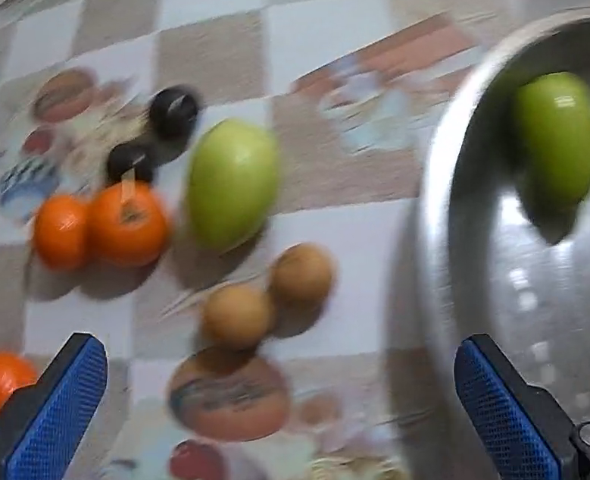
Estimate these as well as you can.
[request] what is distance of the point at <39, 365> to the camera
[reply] Roughly 19.8 centimeters.
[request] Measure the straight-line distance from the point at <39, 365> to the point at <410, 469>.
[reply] Looks like 17.5 centimeters.
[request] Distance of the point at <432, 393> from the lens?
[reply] That's 16.3 centimeters.
